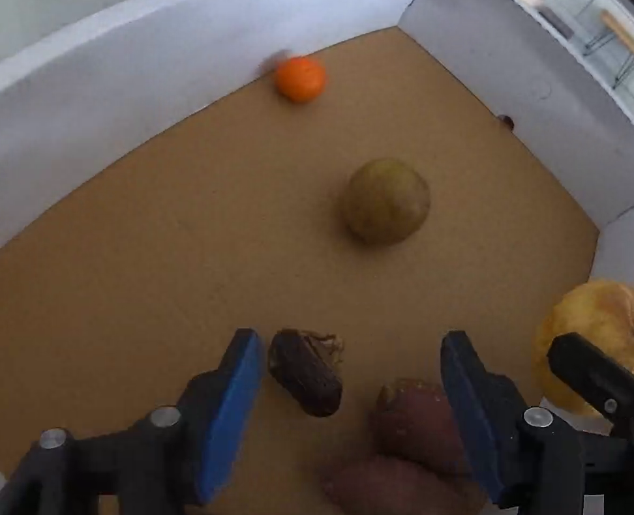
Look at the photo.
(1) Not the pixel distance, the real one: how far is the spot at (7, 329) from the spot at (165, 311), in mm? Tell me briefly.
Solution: Straight line: 86 mm.
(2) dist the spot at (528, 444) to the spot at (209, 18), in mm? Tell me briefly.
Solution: Estimated: 205 mm.
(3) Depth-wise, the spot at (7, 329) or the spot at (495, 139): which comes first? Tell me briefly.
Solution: The spot at (7, 329), I think.
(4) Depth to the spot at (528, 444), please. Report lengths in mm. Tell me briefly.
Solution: Around 67 mm.
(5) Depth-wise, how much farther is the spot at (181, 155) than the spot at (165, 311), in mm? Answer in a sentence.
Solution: I'd say 31 mm.
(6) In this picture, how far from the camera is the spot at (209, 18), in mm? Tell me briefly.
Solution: 165 mm from the camera.
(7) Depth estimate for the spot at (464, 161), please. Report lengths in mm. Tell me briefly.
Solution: Somewhere near 285 mm.
